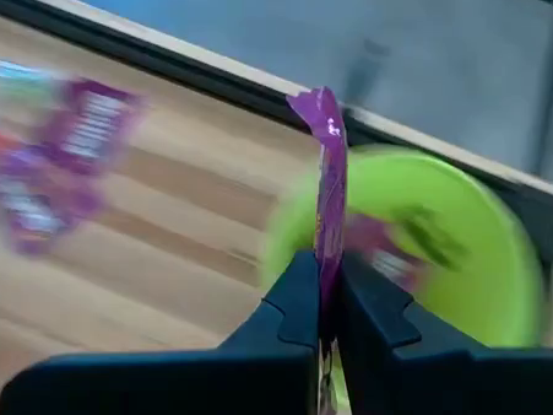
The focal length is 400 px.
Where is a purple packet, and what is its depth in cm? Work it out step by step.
Location: (87, 125)
Edge pixels: (65, 167), (108, 86)
Size in pixels = √((108 - 65)² + (167 - 86)²) = 92 px
Real size ≈ 8.1 cm
Distance = focal length × real size / size in pixels = 400 × 8.1 / 92 = 35.2 cm
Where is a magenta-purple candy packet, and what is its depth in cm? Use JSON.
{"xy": [314, 104], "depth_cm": 10.4}
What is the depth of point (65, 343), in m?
0.297
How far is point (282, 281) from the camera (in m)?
0.083
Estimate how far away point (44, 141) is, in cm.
33.3
